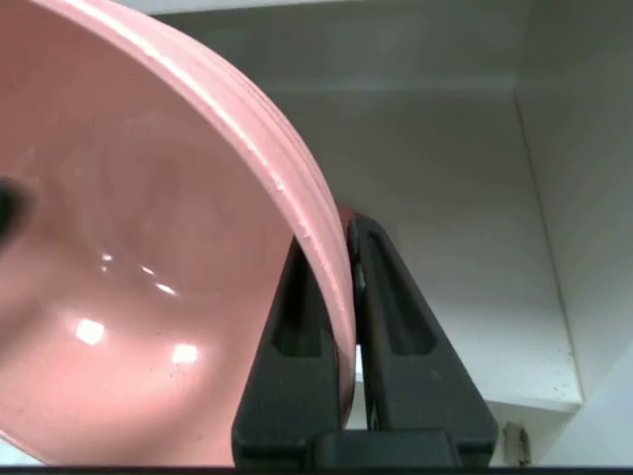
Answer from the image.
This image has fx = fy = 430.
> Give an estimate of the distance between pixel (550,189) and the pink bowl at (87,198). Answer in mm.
I get 407 millimeters.
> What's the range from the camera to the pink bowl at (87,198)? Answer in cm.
The camera is 15.1 centimeters from the pink bowl at (87,198).
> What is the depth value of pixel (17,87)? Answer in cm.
Approximately 12.4 centimeters.
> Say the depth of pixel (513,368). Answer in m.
Its depth is about 0.342 meters.
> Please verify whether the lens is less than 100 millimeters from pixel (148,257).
No.
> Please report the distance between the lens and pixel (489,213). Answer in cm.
The camera is 44.5 centimeters from pixel (489,213).
